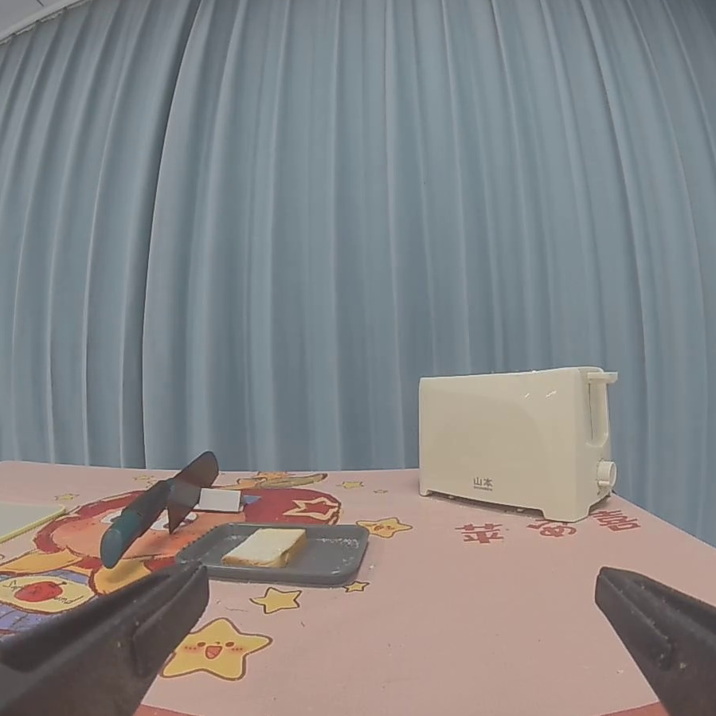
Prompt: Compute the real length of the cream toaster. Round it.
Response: 0.23 metres

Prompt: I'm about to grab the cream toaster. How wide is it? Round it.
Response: 0.15 metres

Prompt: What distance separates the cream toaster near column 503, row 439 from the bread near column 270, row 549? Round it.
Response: 0.27 metres

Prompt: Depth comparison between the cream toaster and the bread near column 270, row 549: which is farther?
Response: the cream toaster

